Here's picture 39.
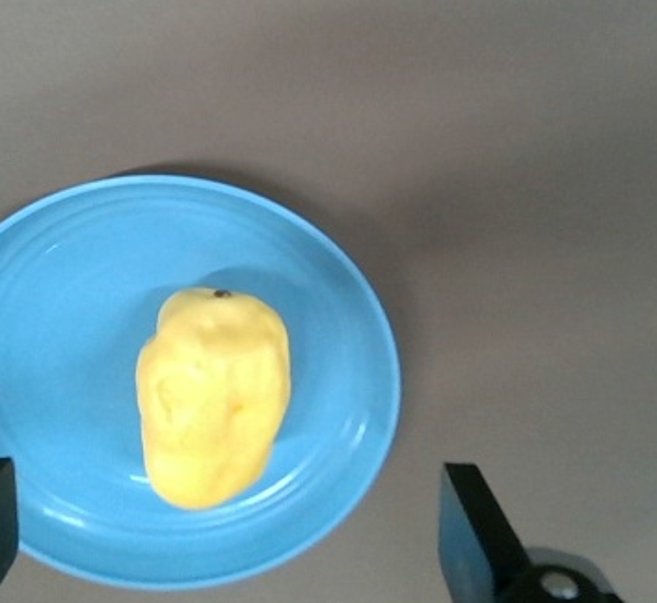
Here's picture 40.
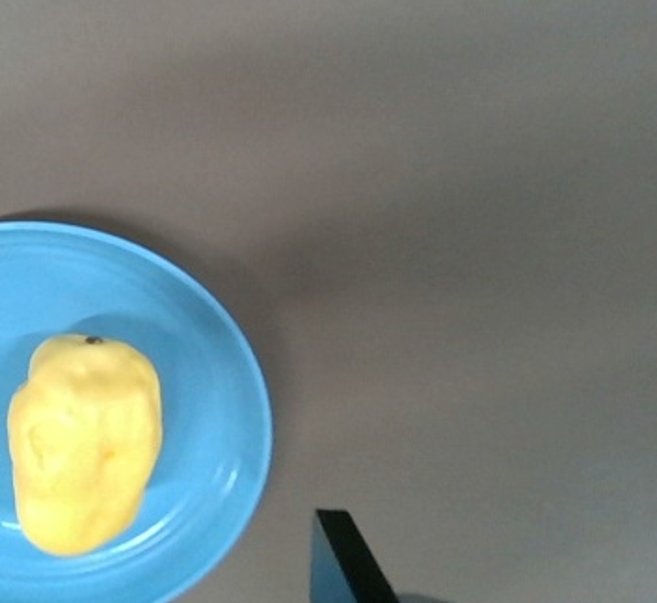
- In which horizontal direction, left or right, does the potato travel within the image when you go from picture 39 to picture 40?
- Left
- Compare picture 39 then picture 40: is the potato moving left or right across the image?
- Left
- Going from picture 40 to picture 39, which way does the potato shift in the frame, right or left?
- Right
